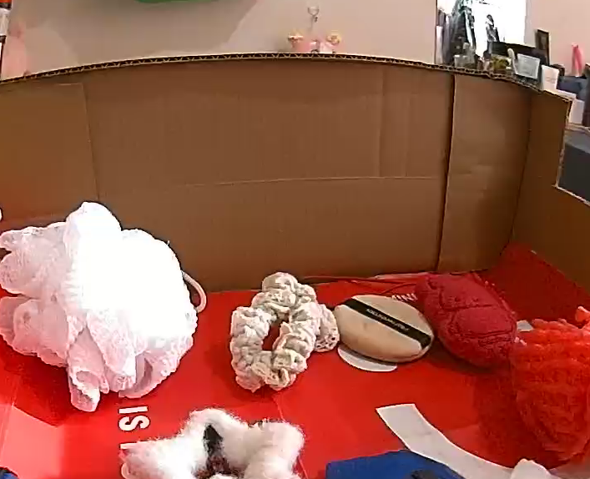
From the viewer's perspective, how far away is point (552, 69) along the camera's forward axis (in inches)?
47.67

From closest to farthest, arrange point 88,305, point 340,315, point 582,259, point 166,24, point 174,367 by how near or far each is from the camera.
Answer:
1. point 88,305
2. point 174,367
3. point 340,315
4. point 582,259
5. point 166,24

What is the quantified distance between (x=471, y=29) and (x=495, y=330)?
1246 millimetres

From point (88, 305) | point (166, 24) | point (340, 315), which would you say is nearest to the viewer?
point (88, 305)

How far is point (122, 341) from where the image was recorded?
0.626 ft

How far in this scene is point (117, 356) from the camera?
189 millimetres

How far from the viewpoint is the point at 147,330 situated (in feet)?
0.659

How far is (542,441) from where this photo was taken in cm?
18.9

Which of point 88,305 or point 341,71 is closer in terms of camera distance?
point 88,305

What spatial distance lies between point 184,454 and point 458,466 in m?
0.107

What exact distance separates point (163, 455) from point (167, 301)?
0.074 m

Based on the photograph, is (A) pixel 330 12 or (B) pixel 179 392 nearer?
(B) pixel 179 392

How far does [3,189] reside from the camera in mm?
240

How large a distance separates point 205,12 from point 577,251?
3.375 feet

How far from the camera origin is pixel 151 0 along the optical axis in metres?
0.983

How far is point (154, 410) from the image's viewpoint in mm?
203

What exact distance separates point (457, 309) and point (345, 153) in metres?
0.106

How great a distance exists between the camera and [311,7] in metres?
1.150

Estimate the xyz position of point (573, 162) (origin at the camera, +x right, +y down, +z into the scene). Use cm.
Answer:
(55.6, -17.4, 91.5)

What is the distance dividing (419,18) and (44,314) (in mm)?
1270

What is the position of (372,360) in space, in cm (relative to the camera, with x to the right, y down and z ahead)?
(3.9, 5.8, 24.8)

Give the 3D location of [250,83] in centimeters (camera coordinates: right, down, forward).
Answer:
(-2.1, -8.3, 26.3)

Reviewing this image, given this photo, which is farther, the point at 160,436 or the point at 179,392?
the point at 179,392
